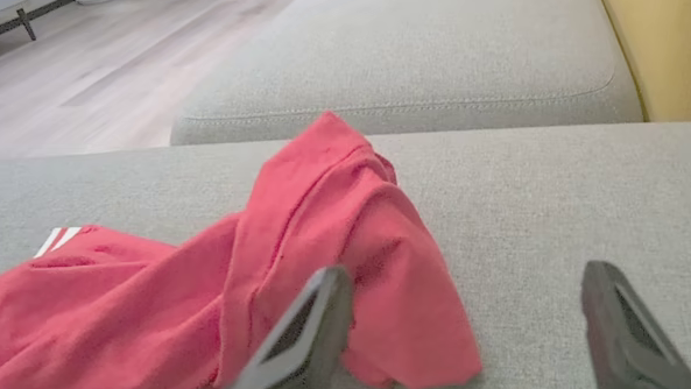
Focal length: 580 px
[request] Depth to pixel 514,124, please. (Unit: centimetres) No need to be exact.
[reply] 61 cm.
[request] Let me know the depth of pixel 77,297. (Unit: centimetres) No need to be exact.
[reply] 28 cm.
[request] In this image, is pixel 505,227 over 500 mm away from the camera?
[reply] No.
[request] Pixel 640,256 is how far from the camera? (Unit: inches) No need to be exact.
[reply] 11 in.
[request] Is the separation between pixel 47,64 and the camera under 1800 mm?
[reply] No.
